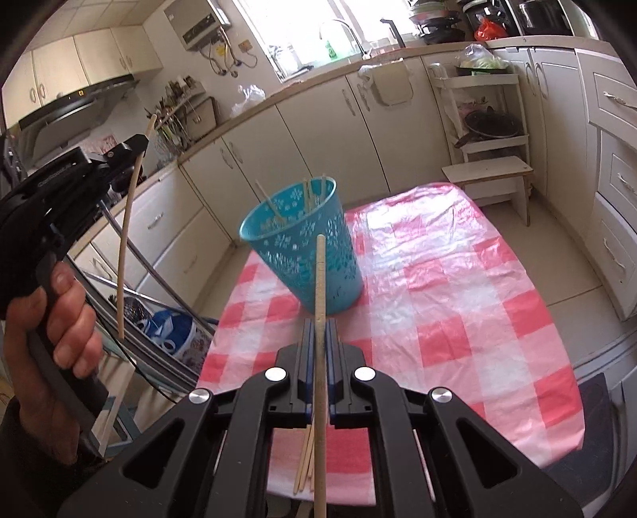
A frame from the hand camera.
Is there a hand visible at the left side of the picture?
Yes, there is.
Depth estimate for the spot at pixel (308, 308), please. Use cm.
36.3 centimeters
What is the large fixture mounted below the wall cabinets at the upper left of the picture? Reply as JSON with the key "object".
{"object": "range hood"}
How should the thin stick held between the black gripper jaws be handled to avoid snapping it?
Grip it gently near its middle and avoid bending it.
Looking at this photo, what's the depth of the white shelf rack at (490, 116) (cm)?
74.7 centimeters
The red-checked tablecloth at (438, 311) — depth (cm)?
27.5 centimeters
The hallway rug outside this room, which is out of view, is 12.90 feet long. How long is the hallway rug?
The hallway rug is 12.90 feet long.
